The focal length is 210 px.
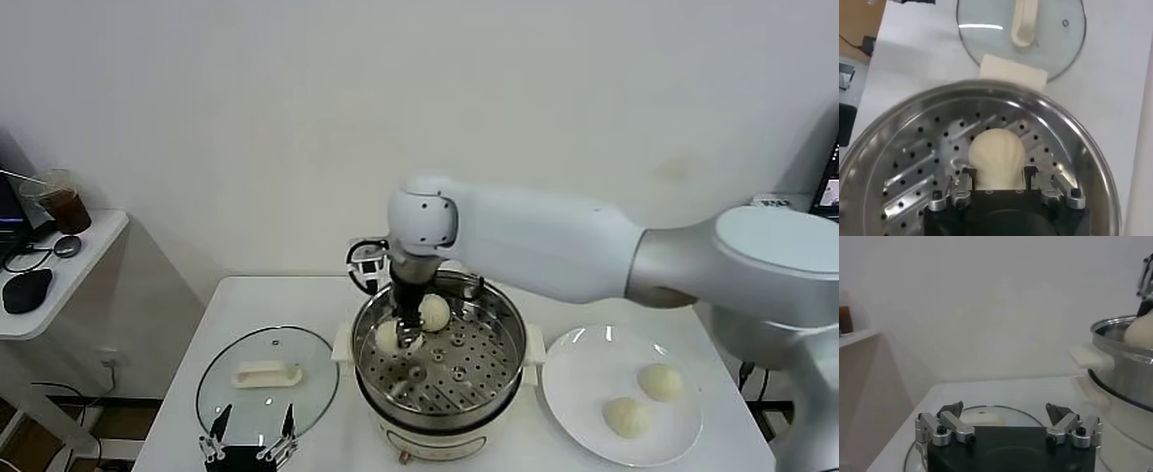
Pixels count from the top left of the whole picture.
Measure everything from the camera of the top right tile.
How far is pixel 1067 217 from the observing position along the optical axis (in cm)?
13.9

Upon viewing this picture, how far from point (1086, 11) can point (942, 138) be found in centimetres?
43.3

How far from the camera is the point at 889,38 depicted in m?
0.430

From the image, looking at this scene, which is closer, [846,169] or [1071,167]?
[846,169]

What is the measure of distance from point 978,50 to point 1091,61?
25.0 cm

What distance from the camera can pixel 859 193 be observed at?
0.781ft

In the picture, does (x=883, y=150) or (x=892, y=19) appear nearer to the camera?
(x=883, y=150)

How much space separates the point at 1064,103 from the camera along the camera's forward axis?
460mm

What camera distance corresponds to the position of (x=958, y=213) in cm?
14.0

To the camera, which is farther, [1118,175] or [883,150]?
[1118,175]

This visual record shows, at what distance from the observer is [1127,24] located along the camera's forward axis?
1.623 feet

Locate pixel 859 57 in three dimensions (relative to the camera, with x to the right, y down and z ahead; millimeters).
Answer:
(-716, -314, 1081)

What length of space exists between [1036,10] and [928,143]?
29.6 cm

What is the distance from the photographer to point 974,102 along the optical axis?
274 millimetres

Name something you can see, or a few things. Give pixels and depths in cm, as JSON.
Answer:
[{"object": "tray", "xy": [910, 173], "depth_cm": 26.6}]

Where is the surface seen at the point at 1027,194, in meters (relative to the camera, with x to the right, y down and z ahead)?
(0.024, 0.057, 0.156)

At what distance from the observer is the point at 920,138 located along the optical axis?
269 millimetres

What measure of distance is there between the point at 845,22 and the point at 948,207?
134.8cm
